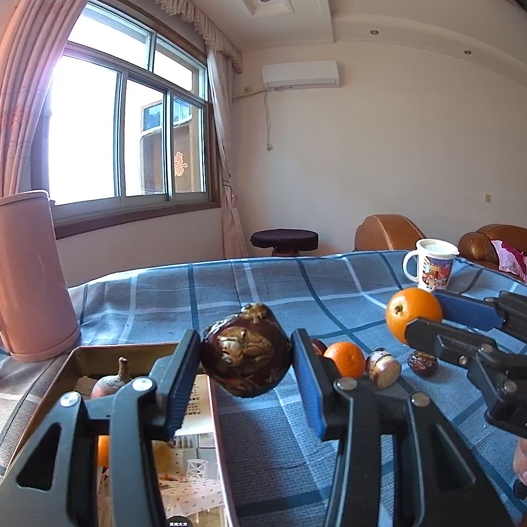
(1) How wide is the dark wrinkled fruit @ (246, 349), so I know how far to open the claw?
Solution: about 3.9 cm
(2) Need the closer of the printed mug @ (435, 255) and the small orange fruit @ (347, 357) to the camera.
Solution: the small orange fruit
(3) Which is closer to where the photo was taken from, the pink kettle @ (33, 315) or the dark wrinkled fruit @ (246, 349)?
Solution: the dark wrinkled fruit
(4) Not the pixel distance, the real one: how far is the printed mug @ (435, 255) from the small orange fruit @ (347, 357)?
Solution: about 34.2 cm
